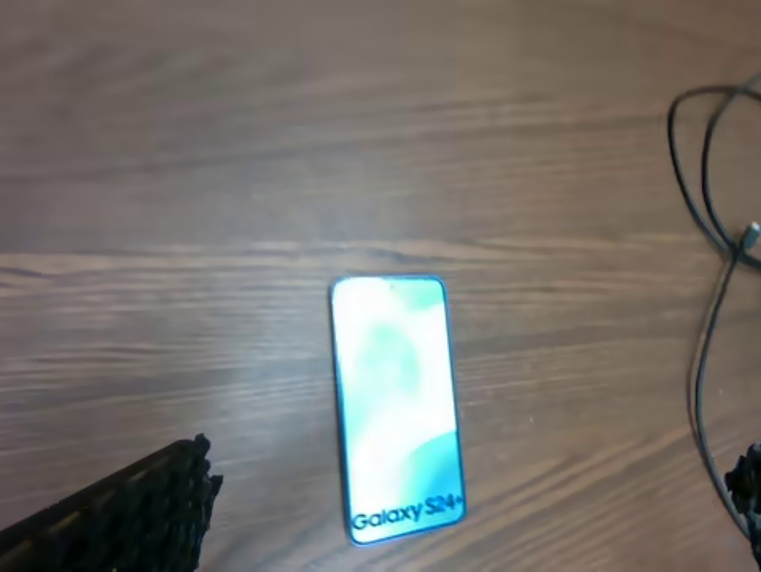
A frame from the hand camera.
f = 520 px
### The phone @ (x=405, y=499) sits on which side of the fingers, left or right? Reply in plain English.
For alignment with the phone @ (x=405, y=499), the direction of travel is left.

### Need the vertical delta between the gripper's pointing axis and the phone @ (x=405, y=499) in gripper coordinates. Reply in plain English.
From the hand camera's perspective, the phone @ (x=405, y=499) is offset from the gripper centerline by 185 millimetres down.

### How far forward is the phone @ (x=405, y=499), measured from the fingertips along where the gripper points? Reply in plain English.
In the gripper's forward direction, the gap from the tips to the phone @ (x=405, y=499) measures 156 millimetres.

